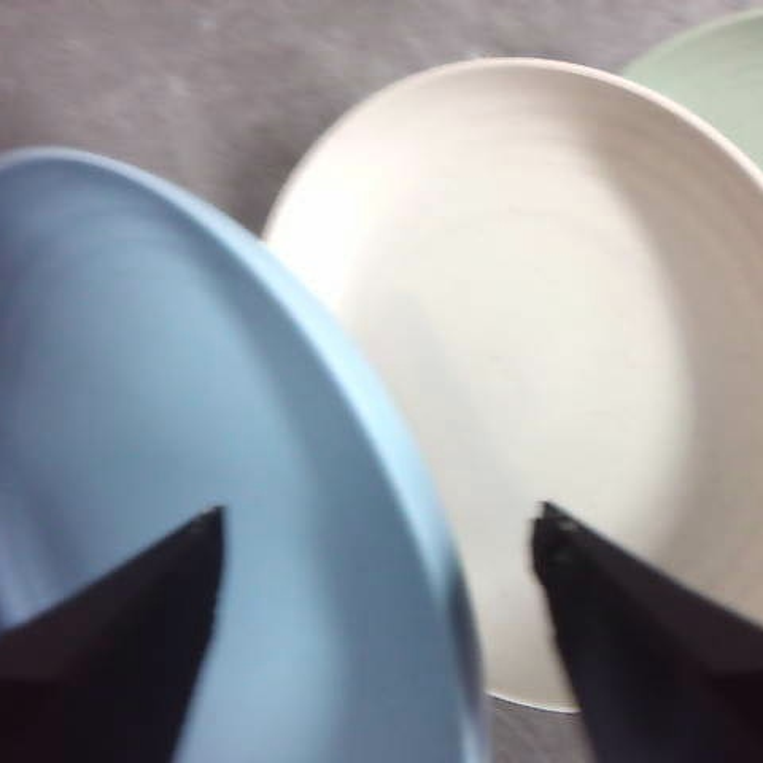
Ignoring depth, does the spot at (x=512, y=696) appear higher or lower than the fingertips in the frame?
The spot at (x=512, y=696) is lower in the frame.
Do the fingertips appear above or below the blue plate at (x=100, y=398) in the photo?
The fingertips appear below the blue plate at (x=100, y=398) in the photo.
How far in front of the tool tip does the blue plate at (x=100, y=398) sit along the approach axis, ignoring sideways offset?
It's 6.2 centimeters.
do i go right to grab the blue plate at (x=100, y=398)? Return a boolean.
False
